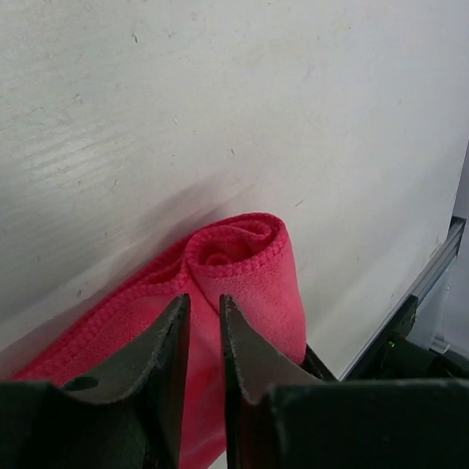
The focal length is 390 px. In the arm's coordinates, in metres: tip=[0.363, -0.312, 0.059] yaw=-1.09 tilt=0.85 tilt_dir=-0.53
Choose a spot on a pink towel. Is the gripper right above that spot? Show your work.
Pink towel: pixel (238, 256)
Where the gripper would land: (136, 254)
Offset right in the picture ≈ 0.034 m
Offset up in the picture ≈ -0.001 m
Picture right, in the arm's axes = (cos(yaw), sin(yaw)) = (cos(-1.09), sin(-1.09)) = (0.462, -0.887)
Picture up, in the arm's axes = (-sin(yaw), cos(yaw)) = (0.887, 0.462)
Move = offset right * picture right + offset up * picture up = 0.034 * (0.462, -0.887) + (-0.001) * (0.887, 0.462) = (0.015, -0.031) m
Target = tip + move = (0.363, -0.312) + (0.015, -0.031) = (0.378, -0.343) m
Length of the move = sqrt(0.015^2 + (-0.031)^2) = 0.034 m
Lined up (within 0.02 m)? 0.034 >= 0.02, so no
